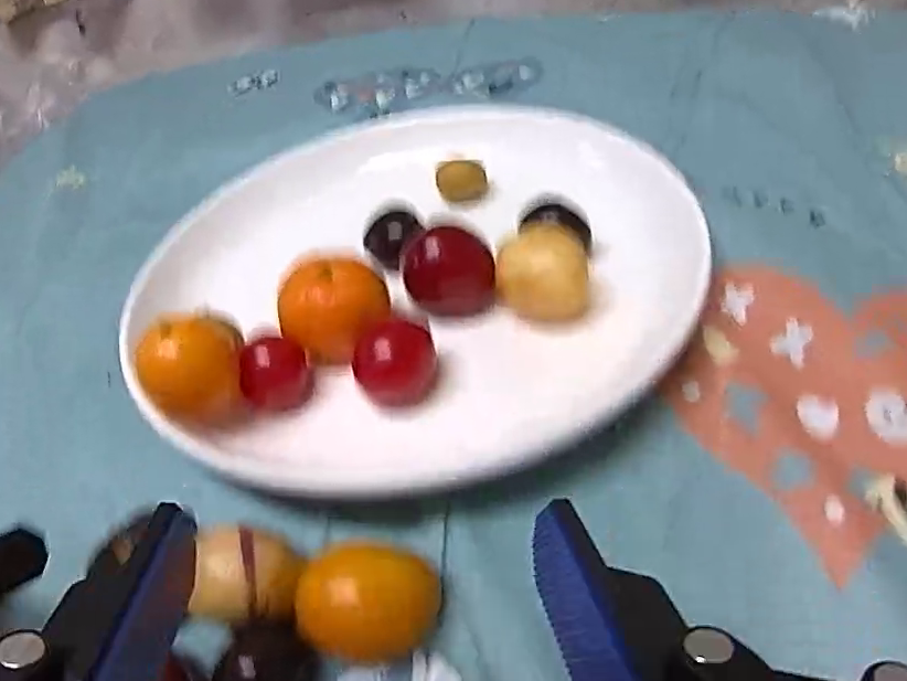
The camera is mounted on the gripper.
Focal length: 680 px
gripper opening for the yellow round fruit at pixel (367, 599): 1.5 inches
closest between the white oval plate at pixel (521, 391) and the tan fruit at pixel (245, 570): the tan fruit
